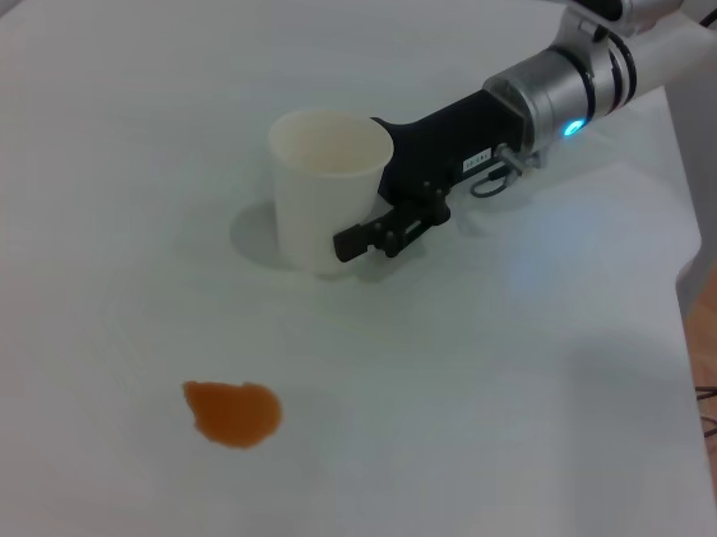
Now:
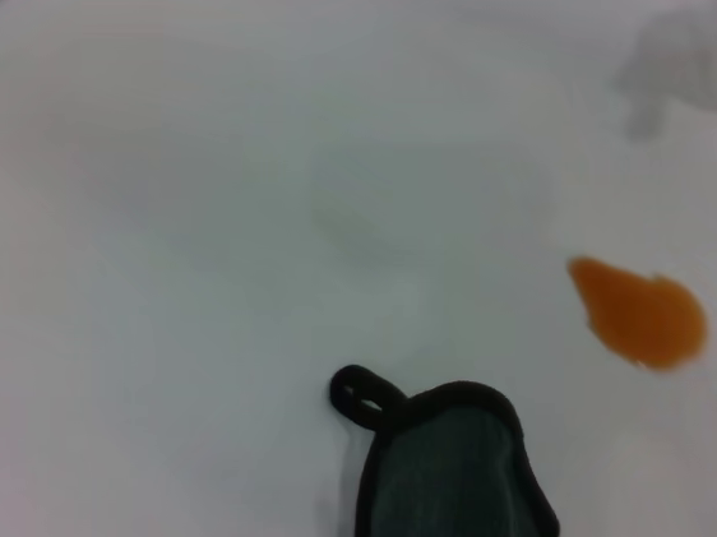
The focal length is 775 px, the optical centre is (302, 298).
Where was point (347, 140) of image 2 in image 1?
[6, 324]
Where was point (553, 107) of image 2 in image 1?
[169, 280]
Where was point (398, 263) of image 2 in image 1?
[47, 407]
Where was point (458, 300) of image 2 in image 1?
[95, 426]
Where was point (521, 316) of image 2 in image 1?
[144, 429]
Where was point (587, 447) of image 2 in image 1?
[192, 512]
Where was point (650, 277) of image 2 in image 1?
[239, 385]
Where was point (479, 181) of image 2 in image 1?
[113, 339]
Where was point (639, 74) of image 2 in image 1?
[232, 250]
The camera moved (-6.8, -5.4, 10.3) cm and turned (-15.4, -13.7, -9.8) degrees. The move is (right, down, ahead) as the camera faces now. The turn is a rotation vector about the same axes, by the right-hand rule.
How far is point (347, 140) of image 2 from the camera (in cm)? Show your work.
Match in image 1: (6, 324)
Lens distortion: small
With the camera's turn undone = (6, 324) rotated by (15.4, 13.7, 9.8) degrees = (215, 82)
Parallax in x = 215 − 347 = -132 px
Pixels from centre = 215 − 302 = -87 px
Depth = (focal length × move right − pixels from centre × move ahead) ÷ parallax = (775 × (-6.8) − (-87) × 10.3) ÷ (-132) = (-5270 − (-896.1)) ÷ (-132) = -4373.9 ÷ (-132) = 33.1 cm
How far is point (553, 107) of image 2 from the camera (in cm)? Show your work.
Match in image 1: (169, 280)
Lens distortion: small
With the camera's turn undone = (169, 280) rotated by (15.4, 13.7, 9.8) degrees = (378, 59)
Parallax in x = 378 − 553 = -175 px
Pixels from centre = 378 − 302 = 76 px
Depth = (focal length × move right − pixels from centre × move ahead) ÷ parallax = (775 × (-6.8) − 76 × 10.3) ÷ (-175) = (-5270 − 782.8) ÷ (-175) = -6052.8 ÷ (-175) = 34.6 cm
